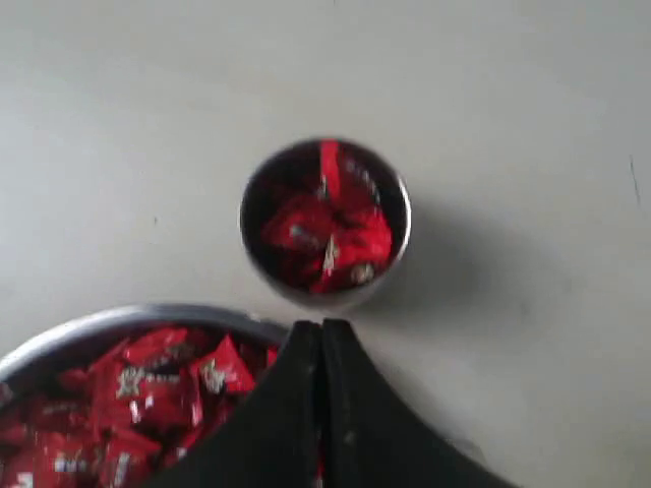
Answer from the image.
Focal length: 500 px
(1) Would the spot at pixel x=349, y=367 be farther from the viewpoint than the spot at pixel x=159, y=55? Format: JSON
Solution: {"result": false}
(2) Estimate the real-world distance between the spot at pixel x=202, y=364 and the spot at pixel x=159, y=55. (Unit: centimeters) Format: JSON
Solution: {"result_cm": 17.6}
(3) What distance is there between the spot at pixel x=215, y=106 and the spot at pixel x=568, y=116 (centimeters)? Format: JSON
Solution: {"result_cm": 19.3}
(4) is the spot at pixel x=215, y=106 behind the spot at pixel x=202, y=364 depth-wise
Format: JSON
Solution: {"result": true}
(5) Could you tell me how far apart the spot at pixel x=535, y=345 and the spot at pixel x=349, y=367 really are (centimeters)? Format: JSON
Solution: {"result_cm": 18.8}
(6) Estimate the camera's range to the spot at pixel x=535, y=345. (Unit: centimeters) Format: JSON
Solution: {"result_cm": 24.8}
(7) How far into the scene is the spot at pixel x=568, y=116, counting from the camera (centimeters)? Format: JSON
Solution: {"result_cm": 27.3}
